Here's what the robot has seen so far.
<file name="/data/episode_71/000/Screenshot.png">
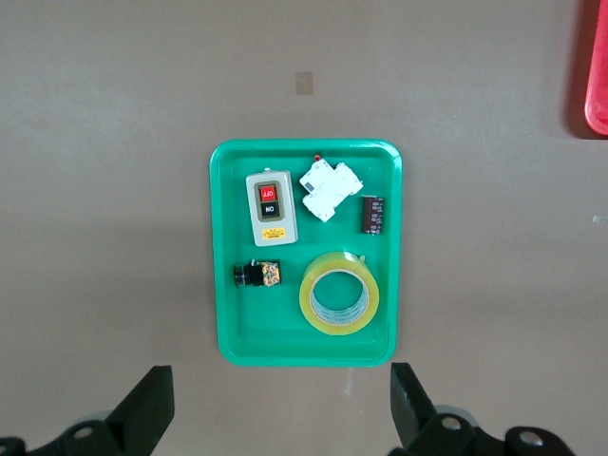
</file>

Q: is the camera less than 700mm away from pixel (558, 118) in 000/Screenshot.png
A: yep
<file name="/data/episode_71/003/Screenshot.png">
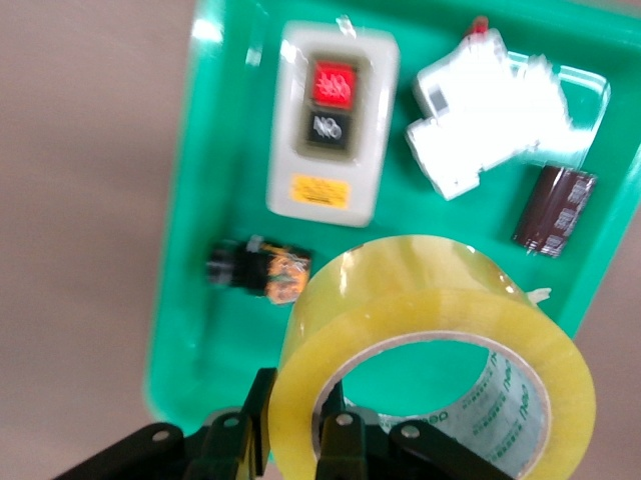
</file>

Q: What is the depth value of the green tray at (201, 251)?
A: 258mm
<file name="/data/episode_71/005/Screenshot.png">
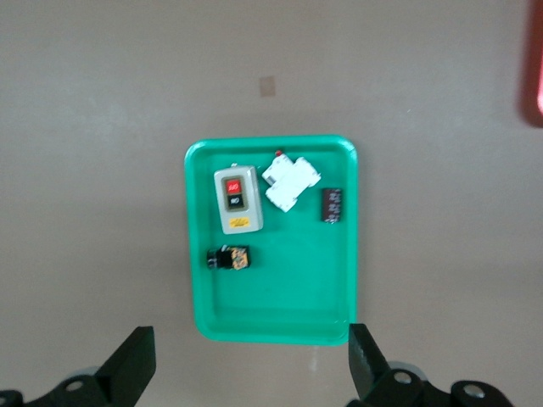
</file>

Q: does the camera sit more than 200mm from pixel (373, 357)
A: nope
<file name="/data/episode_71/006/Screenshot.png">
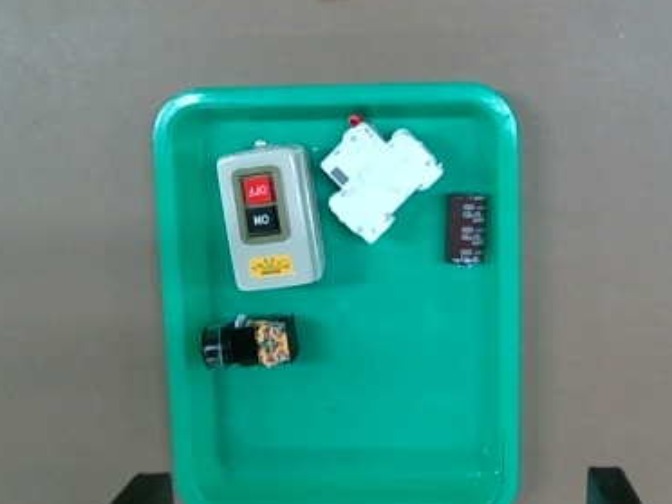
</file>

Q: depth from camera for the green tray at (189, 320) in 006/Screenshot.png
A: 547mm
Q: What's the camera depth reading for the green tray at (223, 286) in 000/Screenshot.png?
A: 530mm
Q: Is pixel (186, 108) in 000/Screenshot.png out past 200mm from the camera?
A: yep
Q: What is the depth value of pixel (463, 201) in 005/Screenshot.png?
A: 492mm
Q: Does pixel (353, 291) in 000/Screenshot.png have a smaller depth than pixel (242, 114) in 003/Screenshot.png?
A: nope
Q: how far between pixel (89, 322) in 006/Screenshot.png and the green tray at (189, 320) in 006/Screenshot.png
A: 95mm
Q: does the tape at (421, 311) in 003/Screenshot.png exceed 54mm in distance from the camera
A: yep
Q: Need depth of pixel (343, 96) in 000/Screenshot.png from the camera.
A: 509mm
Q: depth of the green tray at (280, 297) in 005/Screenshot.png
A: 553mm
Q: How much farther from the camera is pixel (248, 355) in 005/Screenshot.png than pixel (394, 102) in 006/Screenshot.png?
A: 84mm
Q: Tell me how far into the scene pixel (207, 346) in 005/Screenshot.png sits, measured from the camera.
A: 586mm
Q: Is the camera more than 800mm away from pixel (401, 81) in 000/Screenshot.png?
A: nope
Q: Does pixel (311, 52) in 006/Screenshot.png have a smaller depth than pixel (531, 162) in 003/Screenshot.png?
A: nope
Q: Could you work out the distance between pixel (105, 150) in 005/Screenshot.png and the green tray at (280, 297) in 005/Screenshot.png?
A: 386mm
